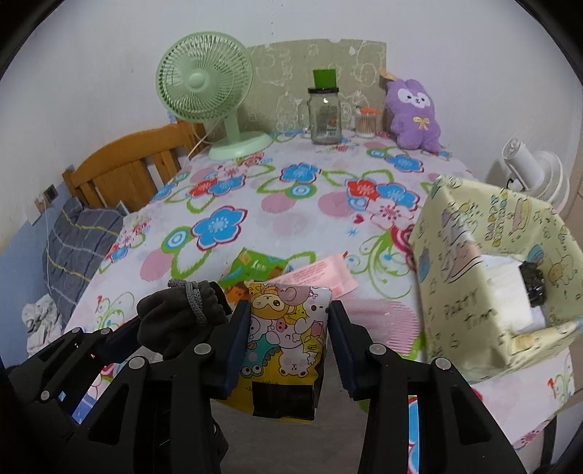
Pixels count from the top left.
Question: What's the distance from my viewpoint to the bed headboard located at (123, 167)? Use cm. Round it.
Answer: 68 cm

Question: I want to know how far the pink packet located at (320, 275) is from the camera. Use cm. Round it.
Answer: 20 cm

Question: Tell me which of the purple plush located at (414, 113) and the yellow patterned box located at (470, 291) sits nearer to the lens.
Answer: the yellow patterned box

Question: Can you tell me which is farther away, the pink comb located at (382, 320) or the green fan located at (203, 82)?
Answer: the green fan

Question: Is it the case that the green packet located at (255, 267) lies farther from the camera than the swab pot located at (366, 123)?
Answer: no

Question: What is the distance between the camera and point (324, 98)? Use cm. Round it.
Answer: 40 cm

